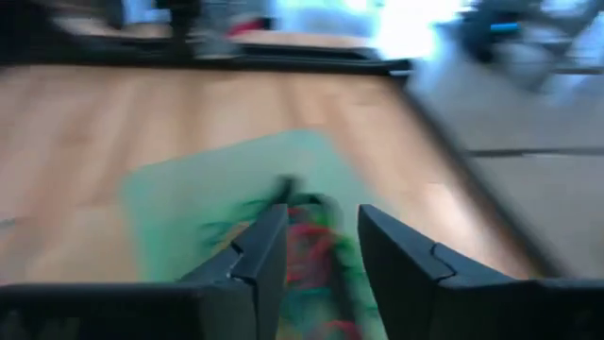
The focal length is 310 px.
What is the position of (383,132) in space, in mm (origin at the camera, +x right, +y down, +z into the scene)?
(124, -53, 456)

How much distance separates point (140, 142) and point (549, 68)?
3555 millimetres

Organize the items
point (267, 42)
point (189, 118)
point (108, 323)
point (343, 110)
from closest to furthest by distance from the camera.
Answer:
1. point (108, 323)
2. point (189, 118)
3. point (343, 110)
4. point (267, 42)

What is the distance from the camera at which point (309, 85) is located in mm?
526

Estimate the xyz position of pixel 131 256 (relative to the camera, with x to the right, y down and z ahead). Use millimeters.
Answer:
(-146, 76, 265)

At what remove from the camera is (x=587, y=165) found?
79.17 inches

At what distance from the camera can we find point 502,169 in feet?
6.172

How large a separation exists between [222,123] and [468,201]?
1.086 ft

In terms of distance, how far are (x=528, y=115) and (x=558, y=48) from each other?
0.821 m

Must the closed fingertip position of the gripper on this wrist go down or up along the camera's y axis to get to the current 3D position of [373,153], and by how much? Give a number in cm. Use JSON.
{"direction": "up", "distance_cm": 3.9}

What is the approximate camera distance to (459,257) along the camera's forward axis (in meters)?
0.070

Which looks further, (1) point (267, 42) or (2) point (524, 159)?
(2) point (524, 159)

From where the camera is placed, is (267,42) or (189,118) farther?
(267,42)

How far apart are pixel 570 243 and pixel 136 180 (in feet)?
6.473

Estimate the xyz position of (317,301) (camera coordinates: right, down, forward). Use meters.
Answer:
(0.013, 0.103, 0.237)

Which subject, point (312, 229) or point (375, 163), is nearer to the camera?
point (312, 229)

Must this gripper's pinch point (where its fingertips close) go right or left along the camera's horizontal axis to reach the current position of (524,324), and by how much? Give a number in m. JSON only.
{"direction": "right", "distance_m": 0.020}

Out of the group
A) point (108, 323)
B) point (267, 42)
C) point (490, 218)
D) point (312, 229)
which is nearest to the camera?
point (108, 323)

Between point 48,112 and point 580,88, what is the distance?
12.719 feet

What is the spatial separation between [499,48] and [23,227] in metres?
3.794

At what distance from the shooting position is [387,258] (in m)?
0.083

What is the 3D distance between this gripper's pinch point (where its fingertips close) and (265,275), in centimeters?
4.6

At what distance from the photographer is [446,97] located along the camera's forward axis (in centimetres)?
242.4

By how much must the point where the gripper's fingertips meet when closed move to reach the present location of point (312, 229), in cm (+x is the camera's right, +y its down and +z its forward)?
(0.1, 3.7, 17.5)

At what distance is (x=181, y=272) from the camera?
261 mm

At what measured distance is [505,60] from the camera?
3.092m

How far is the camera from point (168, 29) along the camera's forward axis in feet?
1.551
